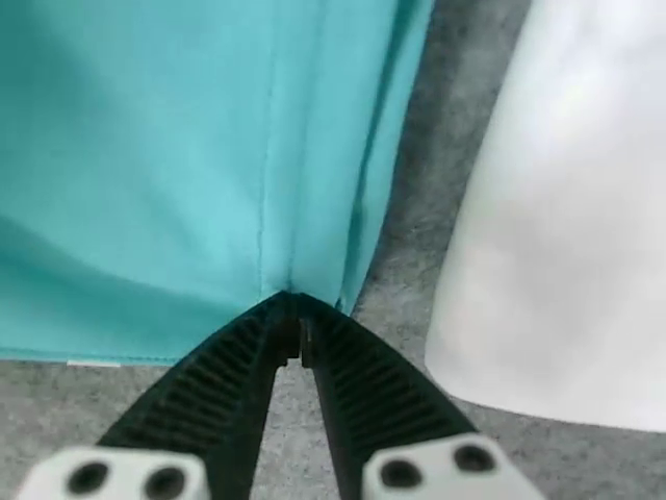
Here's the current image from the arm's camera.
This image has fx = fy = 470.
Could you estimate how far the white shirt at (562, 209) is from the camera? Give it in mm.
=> The depth is 97 millimetres.
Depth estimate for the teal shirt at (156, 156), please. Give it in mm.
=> The camera is 115 millimetres from the teal shirt at (156, 156).
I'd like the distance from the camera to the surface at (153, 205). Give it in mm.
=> The depth is 122 millimetres.
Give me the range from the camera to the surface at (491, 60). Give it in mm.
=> Depth: 102 millimetres.
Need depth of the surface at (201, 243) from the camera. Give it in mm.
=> Maybe 126 millimetres.
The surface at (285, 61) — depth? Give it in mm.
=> I'd estimate 98 millimetres.
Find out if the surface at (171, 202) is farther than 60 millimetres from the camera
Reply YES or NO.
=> YES.
